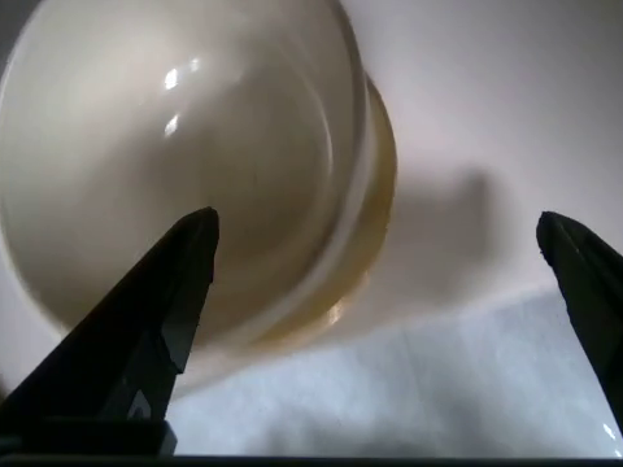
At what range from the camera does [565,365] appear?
49.3 centimetres

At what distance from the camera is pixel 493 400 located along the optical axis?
52.5 cm

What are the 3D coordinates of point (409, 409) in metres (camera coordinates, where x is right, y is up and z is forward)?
(0.134, -0.239, 0.568)

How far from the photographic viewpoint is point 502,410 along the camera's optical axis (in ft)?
1.702

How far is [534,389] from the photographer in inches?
19.91

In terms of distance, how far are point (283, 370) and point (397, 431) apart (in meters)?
0.187

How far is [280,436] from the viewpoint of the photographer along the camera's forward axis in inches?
25.32

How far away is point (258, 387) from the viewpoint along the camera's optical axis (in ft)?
2.170

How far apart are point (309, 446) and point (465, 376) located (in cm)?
25.3

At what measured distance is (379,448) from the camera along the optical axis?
1.928ft

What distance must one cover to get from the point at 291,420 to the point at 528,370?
0.344 m

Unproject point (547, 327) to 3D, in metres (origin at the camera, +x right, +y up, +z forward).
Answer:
(0.294, -0.117, 0.505)

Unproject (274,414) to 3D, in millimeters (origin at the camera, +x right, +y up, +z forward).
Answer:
(-54, -273, 649)

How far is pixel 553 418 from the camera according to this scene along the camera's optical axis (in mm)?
494

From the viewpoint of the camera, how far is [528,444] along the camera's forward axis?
504 millimetres
